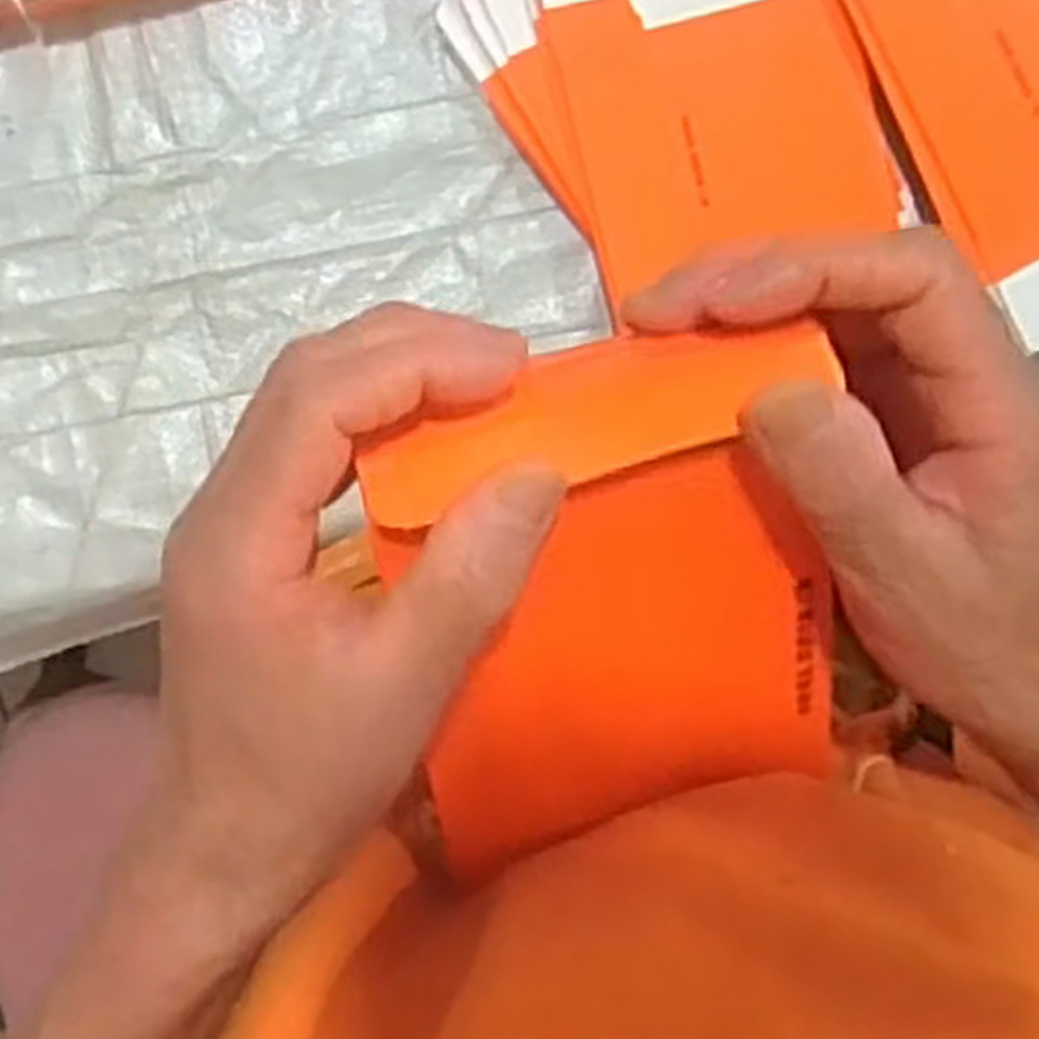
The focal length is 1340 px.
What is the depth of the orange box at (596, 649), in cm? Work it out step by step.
Endpoints: (596, 340), (596, 827)
Real size ≈ 10.7 cm
Size in pixels = 827 - 340 = 487 px
Depth = focal length * real size / size in pixels = 1340 * 10.7 / 487 = 29.4 cm
